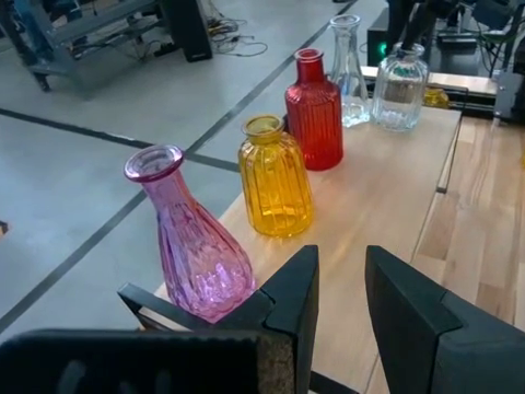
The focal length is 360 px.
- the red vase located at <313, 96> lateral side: left
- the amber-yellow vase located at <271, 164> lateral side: left
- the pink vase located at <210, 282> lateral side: left
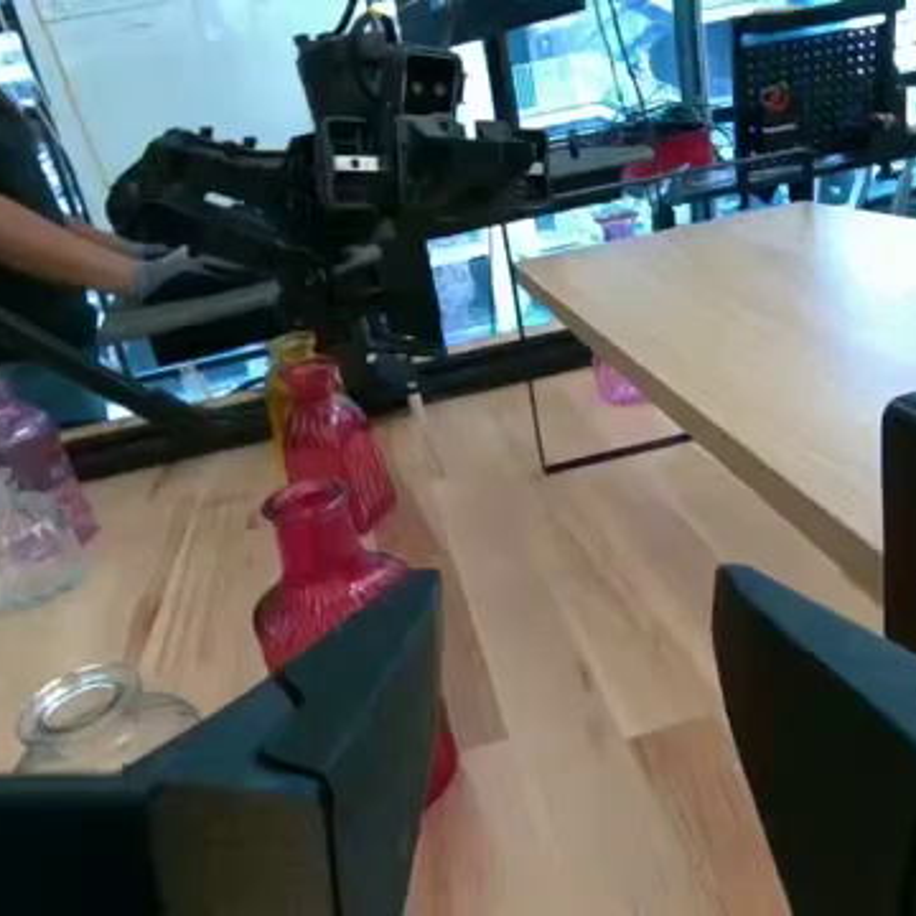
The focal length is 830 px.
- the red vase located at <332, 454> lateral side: left
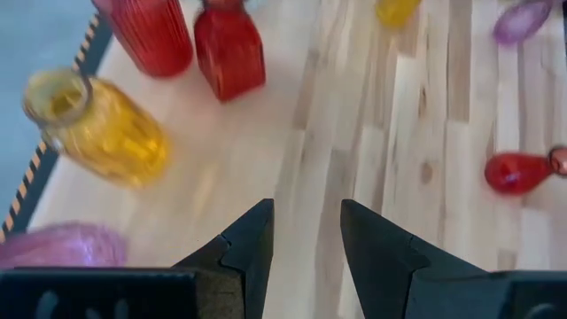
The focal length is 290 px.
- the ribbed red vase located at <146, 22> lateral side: left
